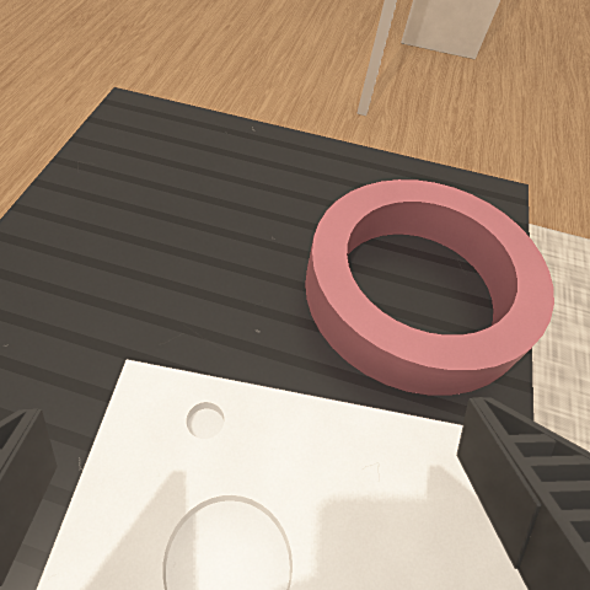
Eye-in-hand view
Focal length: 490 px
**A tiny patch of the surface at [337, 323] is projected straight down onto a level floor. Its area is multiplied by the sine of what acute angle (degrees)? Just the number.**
1

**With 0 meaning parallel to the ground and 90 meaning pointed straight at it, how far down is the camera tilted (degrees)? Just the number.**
54

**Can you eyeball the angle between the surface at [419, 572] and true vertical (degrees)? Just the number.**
90

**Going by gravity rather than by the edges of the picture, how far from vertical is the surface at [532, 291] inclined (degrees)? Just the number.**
90

